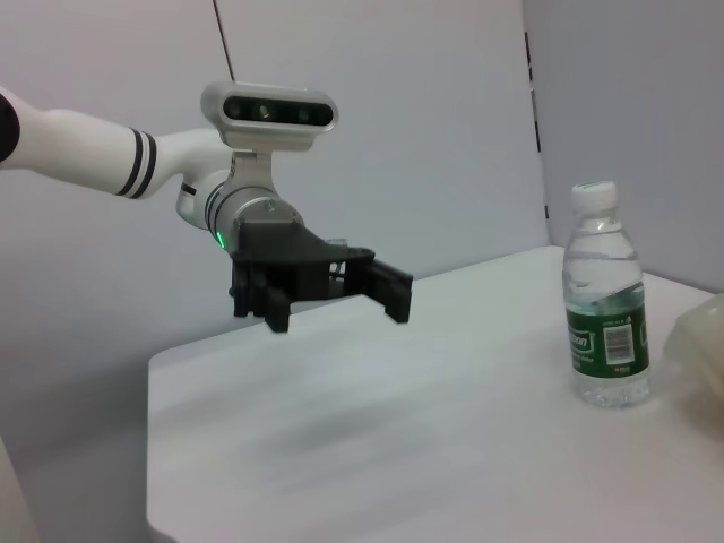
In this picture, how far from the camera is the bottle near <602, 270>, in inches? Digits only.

20.6

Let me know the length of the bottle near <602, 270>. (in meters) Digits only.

0.178

